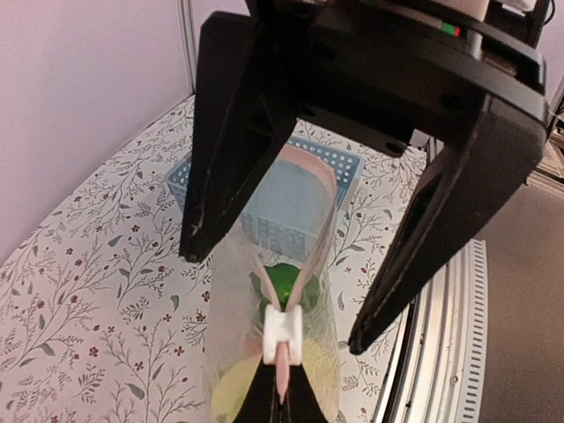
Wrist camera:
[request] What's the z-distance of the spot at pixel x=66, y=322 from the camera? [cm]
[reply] 37.2 cm, roughly.
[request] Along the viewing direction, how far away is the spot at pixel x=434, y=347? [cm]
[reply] Roughly 36.0 cm.
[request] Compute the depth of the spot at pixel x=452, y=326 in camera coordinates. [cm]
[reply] I'd say 37.9 cm.
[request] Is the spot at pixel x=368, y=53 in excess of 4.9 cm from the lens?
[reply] Yes.
